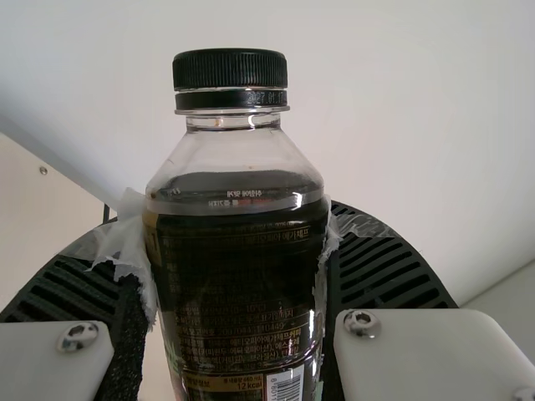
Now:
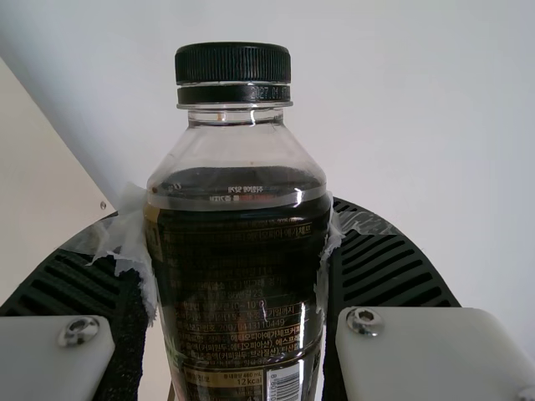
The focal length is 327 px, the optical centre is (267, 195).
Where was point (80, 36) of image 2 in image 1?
out of view
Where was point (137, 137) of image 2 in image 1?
[61, 82]
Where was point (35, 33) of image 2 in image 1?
out of view
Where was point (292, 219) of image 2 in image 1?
moved
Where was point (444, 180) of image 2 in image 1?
[410, 68]
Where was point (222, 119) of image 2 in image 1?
moved
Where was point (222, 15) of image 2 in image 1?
out of view
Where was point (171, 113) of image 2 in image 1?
[89, 45]
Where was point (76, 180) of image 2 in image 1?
[6, 143]
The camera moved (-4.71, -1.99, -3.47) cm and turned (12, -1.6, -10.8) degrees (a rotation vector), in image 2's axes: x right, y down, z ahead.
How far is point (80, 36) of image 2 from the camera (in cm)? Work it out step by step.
Match in image 1: out of view, so can't triangulate
Estimated depth ≈ 45.1 cm
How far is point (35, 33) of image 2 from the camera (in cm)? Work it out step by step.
Match in image 1: out of view, so can't triangulate
Estimated depth ≈ 44.4 cm
